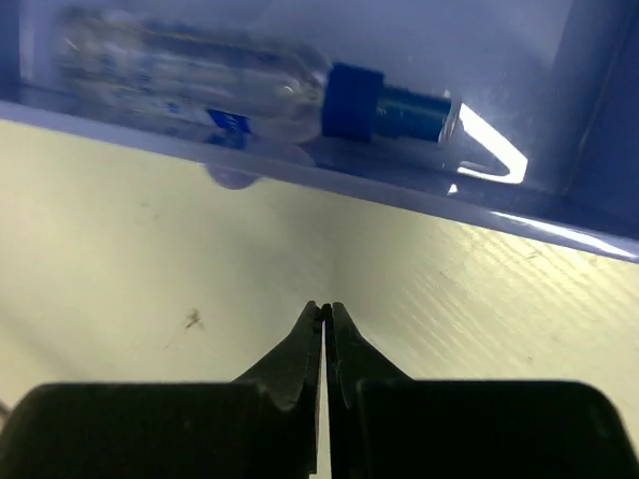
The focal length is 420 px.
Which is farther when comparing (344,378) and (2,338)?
(2,338)

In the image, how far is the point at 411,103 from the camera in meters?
0.137

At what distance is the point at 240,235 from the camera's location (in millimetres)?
171

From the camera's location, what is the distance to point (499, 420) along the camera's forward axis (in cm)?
3.2

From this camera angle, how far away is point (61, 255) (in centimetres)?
19.1

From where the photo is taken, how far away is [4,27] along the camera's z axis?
6.58 inches

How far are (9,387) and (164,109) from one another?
0.168m

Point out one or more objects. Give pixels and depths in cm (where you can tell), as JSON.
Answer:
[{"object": "drawer", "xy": [301, 178]}, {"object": "blue cap", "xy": [351, 101], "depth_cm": 13.8}]

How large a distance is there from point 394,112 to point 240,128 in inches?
2.31

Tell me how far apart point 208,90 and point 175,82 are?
14 mm

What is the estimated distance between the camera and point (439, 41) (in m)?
0.142

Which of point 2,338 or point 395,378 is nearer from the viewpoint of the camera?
point 395,378

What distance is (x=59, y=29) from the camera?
0.168 meters

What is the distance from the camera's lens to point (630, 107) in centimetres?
12.4

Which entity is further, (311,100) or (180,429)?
(311,100)

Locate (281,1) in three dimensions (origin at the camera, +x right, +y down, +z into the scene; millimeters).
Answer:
(-13, -84, 149)

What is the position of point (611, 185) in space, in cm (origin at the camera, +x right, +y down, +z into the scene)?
(8.9, -1.6, 12.5)

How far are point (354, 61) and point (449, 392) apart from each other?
137 millimetres
